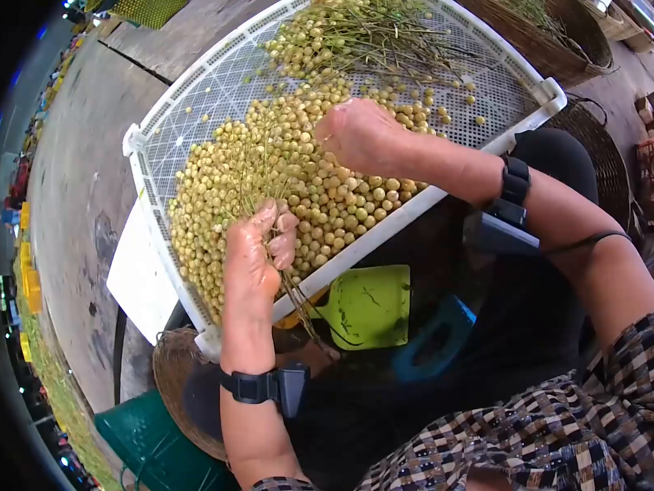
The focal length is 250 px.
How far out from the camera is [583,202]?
0.136 meters

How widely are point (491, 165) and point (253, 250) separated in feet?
0.778

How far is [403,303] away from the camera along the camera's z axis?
0.659 meters

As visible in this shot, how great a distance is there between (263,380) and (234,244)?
150mm

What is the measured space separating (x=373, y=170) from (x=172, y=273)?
0.409 metres

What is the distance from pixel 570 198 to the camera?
14.2 cm

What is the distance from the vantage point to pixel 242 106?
431 millimetres

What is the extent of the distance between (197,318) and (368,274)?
455 millimetres

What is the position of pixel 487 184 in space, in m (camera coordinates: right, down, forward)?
(0.134, -0.054, 0.177)

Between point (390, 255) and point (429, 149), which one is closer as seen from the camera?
point (429, 149)

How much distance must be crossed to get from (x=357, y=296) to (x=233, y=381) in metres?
0.499

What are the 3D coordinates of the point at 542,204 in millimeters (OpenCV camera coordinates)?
(181, -37, 154)

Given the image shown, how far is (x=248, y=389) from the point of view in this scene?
0.228 meters

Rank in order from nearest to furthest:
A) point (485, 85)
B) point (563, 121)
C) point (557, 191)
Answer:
point (557, 191)
point (485, 85)
point (563, 121)

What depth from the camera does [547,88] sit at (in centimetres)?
25.3

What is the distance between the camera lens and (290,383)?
242 mm

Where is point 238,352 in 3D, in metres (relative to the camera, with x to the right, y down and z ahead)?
(-0.096, 0.110, 0.238)

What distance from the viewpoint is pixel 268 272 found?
260 mm

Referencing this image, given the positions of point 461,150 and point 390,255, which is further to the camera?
point 390,255

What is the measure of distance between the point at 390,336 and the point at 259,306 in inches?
20.36

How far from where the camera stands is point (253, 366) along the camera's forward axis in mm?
241

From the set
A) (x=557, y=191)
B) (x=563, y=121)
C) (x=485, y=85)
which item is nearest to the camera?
(x=557, y=191)

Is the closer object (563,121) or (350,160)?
(350,160)
